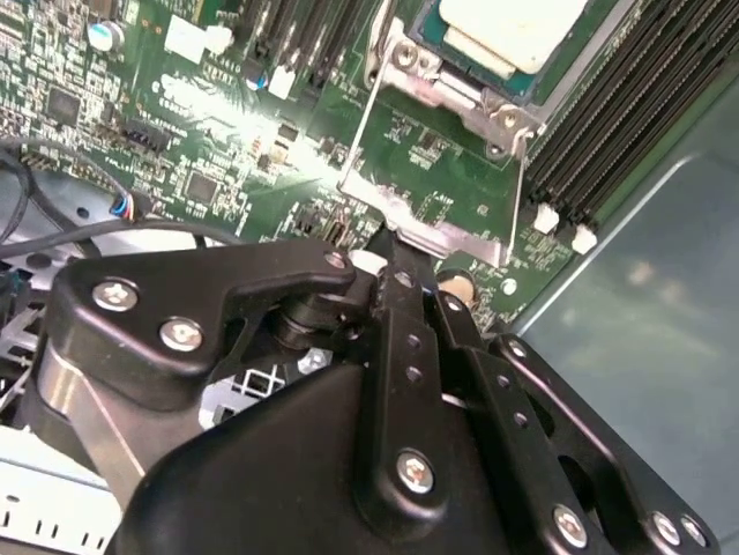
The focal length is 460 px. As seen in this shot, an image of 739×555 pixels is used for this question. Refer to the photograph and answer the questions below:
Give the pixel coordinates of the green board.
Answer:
(261, 121)

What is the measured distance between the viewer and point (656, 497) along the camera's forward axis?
86 mm

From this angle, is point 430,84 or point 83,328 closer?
point 83,328

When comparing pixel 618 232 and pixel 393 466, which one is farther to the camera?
pixel 618 232

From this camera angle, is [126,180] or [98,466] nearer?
[98,466]

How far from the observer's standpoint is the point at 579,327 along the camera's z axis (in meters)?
0.215

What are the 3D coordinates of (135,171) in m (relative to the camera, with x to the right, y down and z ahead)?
(-0.097, -0.044, 0.191)

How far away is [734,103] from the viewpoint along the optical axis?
0.551 feet

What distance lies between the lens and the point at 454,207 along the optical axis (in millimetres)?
199

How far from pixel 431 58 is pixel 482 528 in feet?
0.492

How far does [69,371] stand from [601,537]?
82 millimetres

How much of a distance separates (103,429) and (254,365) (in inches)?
1.64

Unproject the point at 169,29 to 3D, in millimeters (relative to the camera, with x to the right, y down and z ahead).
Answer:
(-70, -87, 161)

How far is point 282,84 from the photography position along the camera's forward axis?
0.508 ft

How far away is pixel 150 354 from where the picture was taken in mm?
63

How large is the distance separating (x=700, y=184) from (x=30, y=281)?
29.1 centimetres

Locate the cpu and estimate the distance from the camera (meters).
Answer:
[508, 30], 0.154 meters

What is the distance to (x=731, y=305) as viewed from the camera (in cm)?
18.6

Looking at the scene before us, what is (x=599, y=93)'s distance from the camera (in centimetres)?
17.1
